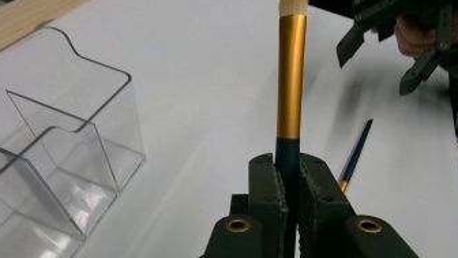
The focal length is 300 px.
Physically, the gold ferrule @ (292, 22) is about 36 mm in length.
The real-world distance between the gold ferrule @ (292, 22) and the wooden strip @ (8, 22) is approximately 447 mm.
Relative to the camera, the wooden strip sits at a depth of 367 mm.
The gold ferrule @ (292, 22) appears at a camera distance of 87 mm.
